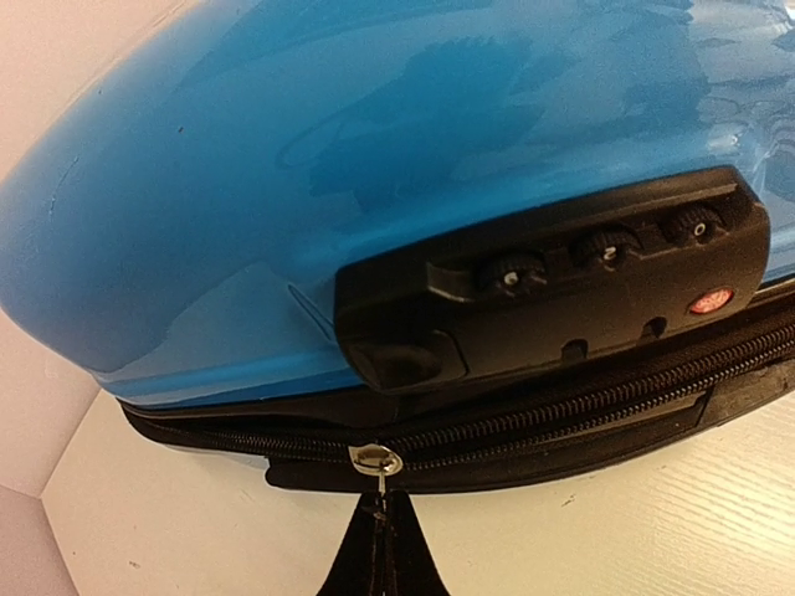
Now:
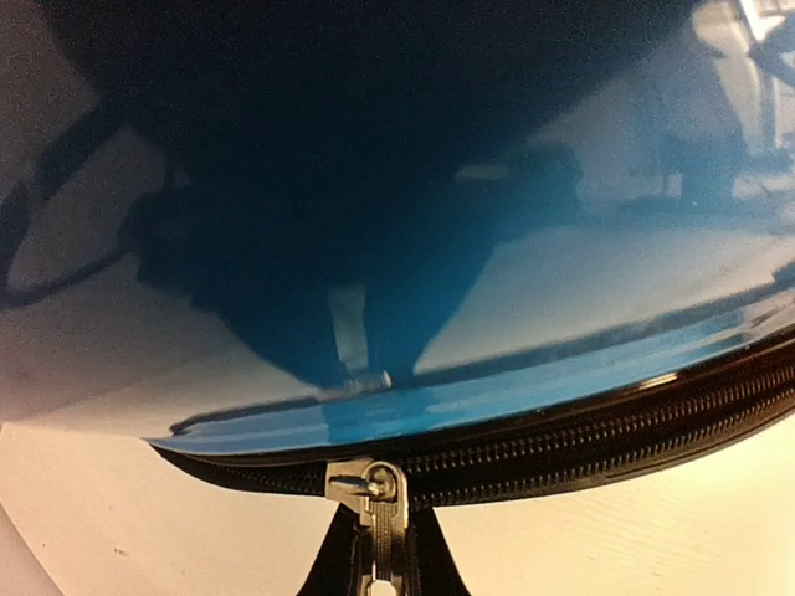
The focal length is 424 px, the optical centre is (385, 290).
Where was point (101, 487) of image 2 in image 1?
[130, 511]
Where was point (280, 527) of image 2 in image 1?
[256, 555]
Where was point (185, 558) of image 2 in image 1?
[181, 574]
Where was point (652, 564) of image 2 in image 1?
out of view
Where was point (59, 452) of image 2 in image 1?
[103, 480]
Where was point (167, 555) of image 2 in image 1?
[168, 570]
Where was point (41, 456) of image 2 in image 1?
[89, 482]
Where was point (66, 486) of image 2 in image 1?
[103, 507]
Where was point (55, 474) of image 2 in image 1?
[96, 498]
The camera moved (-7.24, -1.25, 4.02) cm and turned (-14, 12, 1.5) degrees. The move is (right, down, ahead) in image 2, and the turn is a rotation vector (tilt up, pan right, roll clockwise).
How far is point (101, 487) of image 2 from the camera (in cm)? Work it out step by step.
In image 1: (130, 511)
Lens distortion: too large to triangulate
Depth by eye ≈ 23.3 cm
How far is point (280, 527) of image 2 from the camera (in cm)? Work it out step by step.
In image 1: (256, 555)
Lens distortion: too large to triangulate
Depth by eye ≈ 20.3 cm
